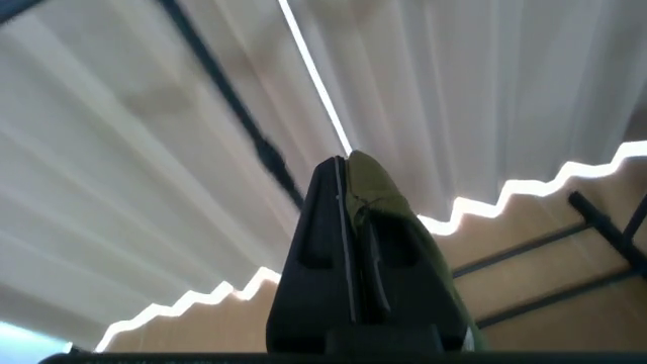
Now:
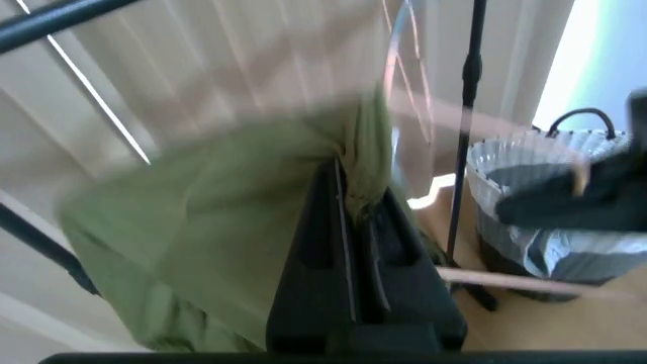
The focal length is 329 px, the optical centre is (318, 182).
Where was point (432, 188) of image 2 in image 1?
[617, 155]
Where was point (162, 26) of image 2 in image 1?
out of view
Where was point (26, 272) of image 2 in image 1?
[206, 163]
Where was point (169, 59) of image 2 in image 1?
out of view
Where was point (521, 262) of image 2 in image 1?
out of view
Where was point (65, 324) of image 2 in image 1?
[225, 216]
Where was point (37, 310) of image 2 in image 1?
[209, 199]
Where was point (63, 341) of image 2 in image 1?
[221, 230]
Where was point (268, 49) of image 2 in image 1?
out of view
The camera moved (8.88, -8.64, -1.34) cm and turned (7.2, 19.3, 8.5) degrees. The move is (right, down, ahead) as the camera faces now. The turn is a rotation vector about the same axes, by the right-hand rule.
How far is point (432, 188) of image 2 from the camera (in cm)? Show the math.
In image 1: (617, 155)
Lens distortion: too large to triangulate
Depth by eye ≈ 134.8 cm
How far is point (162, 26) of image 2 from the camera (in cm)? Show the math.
In image 1: out of view, so can't triangulate
Depth by eye ≈ 57.3 cm
